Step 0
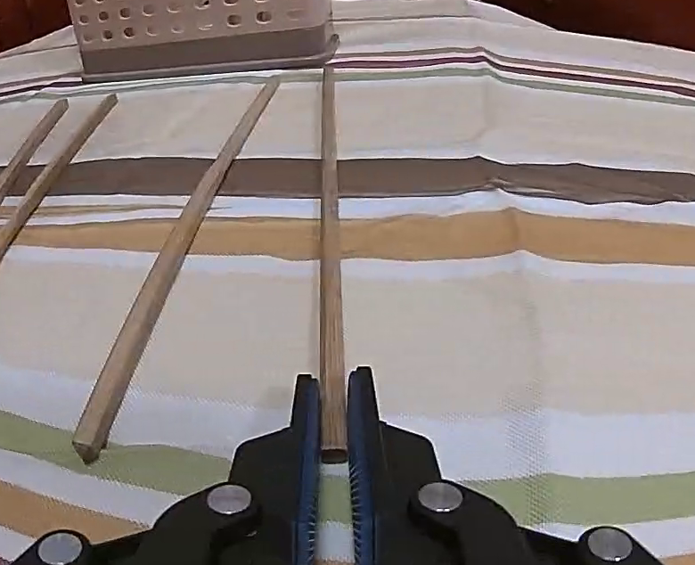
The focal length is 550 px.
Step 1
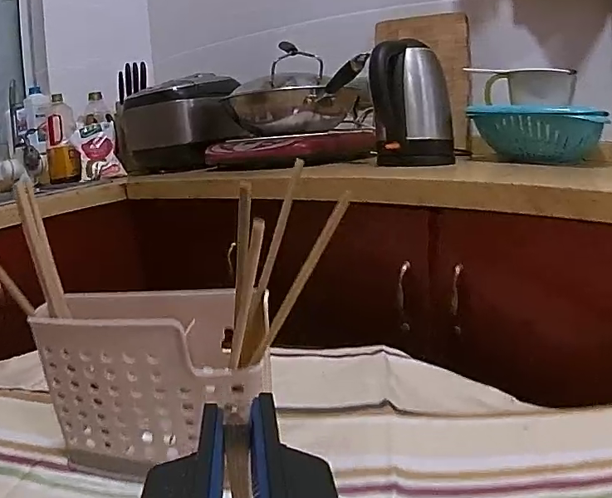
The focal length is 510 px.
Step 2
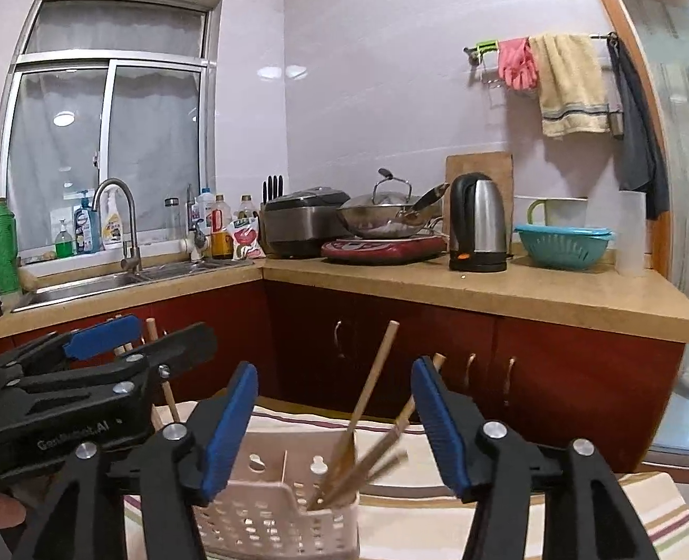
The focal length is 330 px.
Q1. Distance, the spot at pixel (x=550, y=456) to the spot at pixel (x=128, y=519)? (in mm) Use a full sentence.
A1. The straight-line distance between the spot at pixel (x=550, y=456) and the spot at pixel (x=128, y=519) is 435 millimeters.

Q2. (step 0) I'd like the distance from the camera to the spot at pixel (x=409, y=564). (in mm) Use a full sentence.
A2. The estimated depth of the spot at pixel (x=409, y=564) from the camera is 72 millimeters.

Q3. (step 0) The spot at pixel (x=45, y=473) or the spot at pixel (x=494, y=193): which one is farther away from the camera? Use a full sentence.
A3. From the camera's viewpoint, the farther of the spot at pixel (x=45, y=473) and the spot at pixel (x=494, y=193) is the spot at pixel (x=494, y=193).

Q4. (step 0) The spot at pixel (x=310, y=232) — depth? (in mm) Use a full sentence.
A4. The depth of the spot at pixel (x=310, y=232) is 186 millimeters.

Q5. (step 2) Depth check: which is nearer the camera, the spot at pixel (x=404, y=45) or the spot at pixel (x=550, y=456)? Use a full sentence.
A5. Of the spot at pixel (x=404, y=45) and the spot at pixel (x=550, y=456), the one in front from the camera's view is the spot at pixel (x=550, y=456).

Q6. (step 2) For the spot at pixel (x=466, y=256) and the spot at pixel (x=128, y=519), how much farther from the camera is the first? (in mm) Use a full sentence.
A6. Measured from the camera, the spot at pixel (x=466, y=256) sits behind the spot at pixel (x=128, y=519) by 456 millimeters.

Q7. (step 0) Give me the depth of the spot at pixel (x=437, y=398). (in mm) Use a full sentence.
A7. Seen from the camera, the spot at pixel (x=437, y=398) lies at a depth of 132 millimeters.

